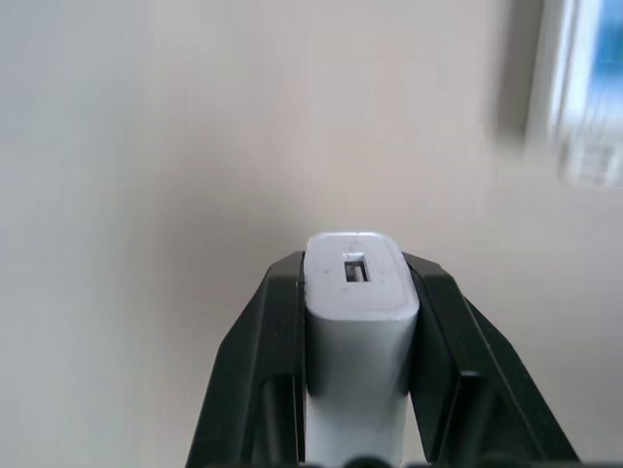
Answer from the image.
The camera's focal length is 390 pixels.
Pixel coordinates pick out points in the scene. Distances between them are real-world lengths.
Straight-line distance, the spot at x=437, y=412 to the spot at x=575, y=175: 0.15 metres.
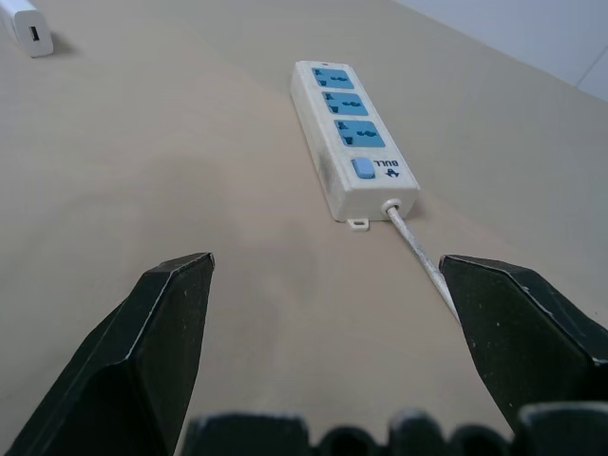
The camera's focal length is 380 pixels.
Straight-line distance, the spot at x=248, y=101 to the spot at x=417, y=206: 0.18 metres.
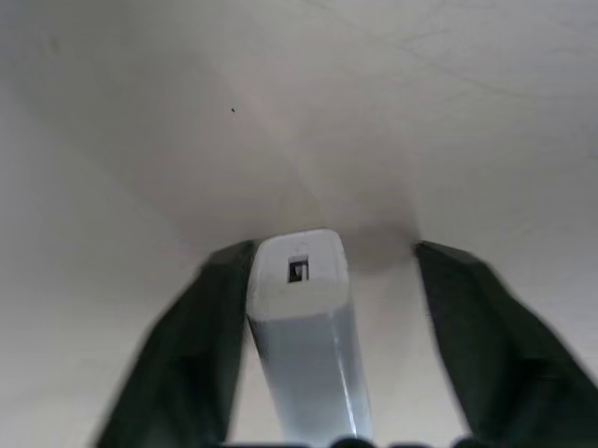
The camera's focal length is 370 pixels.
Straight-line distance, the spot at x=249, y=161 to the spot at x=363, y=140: 0.03 metres.
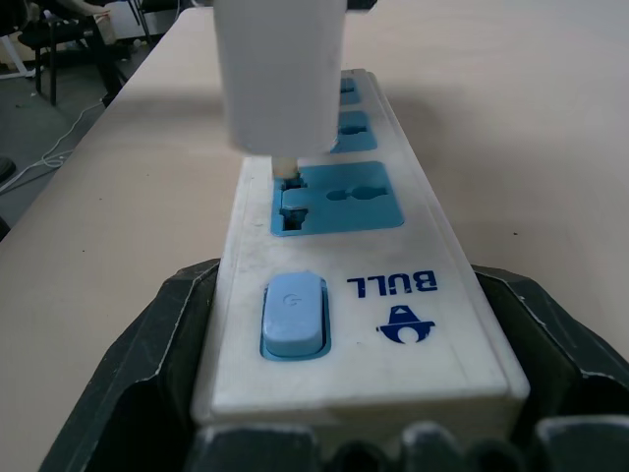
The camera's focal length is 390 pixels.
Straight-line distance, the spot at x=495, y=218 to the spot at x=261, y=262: 0.11 metres.
